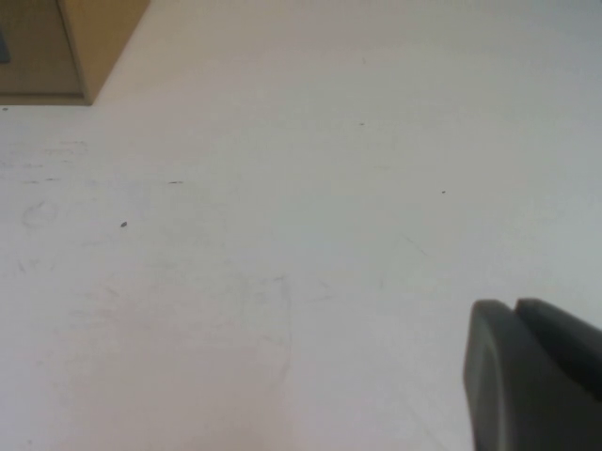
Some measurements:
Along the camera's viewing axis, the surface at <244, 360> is 10.3 inches out.
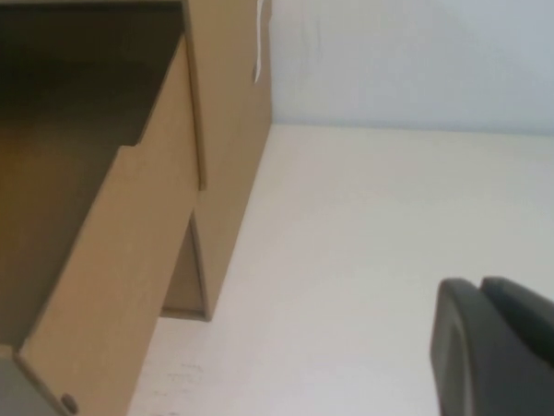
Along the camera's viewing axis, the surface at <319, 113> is 29.9 inches out.
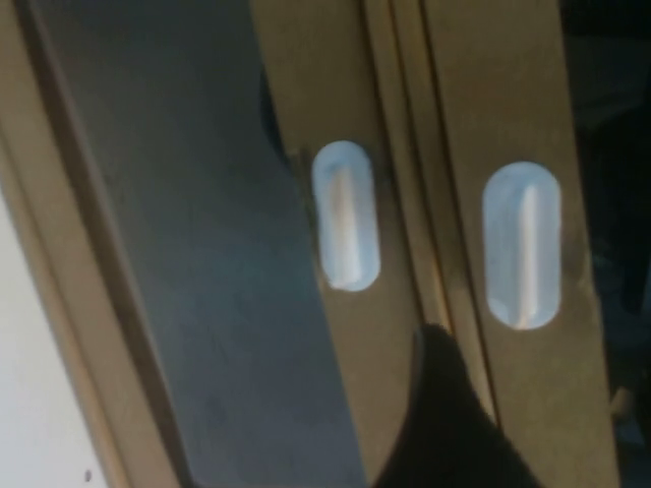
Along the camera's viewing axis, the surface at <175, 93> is 7.6 inches out.
